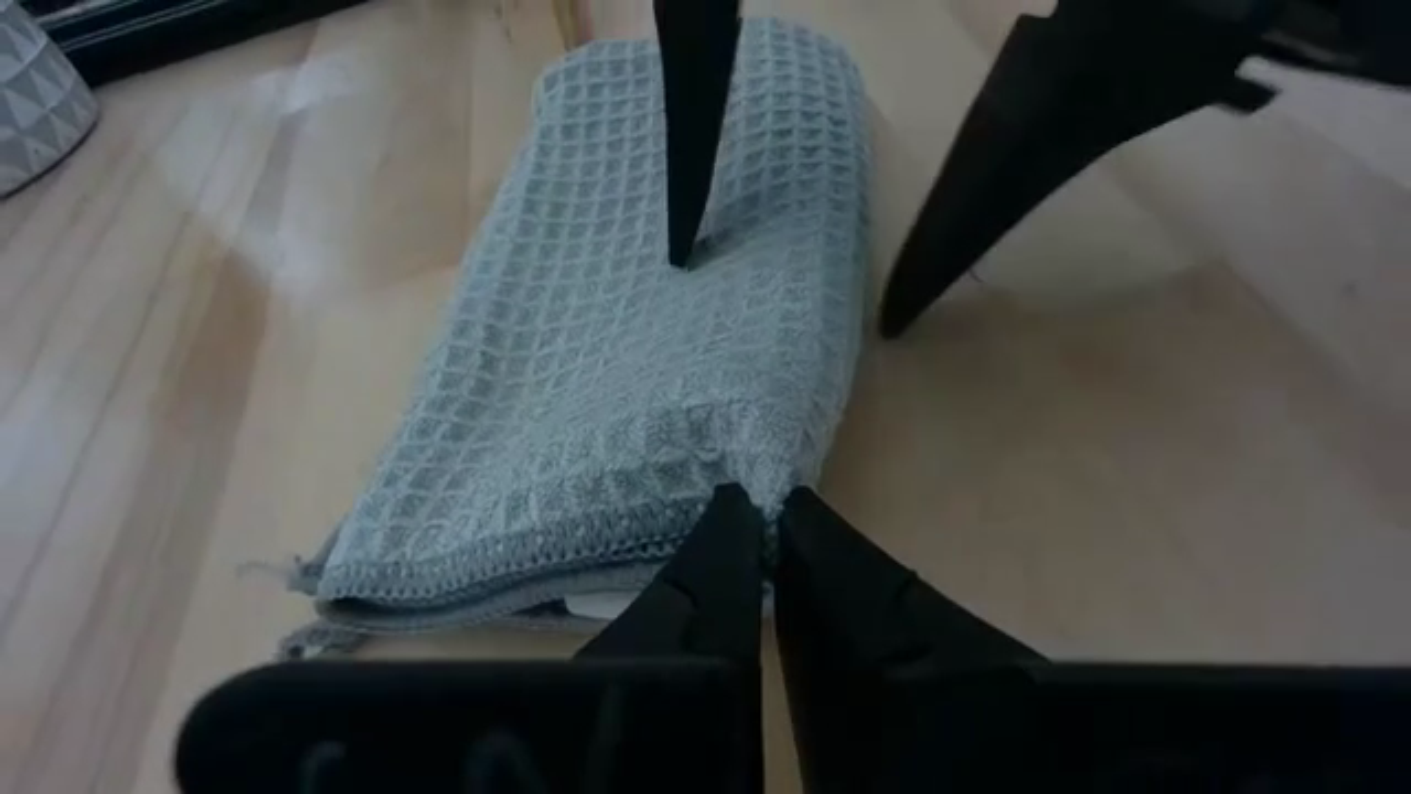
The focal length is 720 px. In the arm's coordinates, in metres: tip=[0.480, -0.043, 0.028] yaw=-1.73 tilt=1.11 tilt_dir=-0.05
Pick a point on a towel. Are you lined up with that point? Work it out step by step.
Towel: pixel (633, 382)
Going straight down, the gripper lands at: (803, 619)
Error right in the picture ~ -0.027 m
Error up in the picture ~ 0.039 m
Picture right, in the arm's axes = (cos(yaw), sin(yaw)) = (cos(-1.73), sin(-1.73)) = (-0.159, -0.987)
Picture up, in the arm's axes = (-sin(yaw), cos(yaw)) = (0.987, -0.159)
Move = error right * picture right + error up * picture up = -0.027 * (-0.159, -0.987) + 0.039 * (0.987, -0.159) = (0.043, 0.020) m
Goal = tip + move = (0.480, -0.043) + (0.043, 0.020) = (0.523, -0.023) m
Length of the move = sqrt(0.043**2 + 0.020**2) = 0.047 m
Lined up (within 0.02 m)? 0.047 >= 0.02, so no
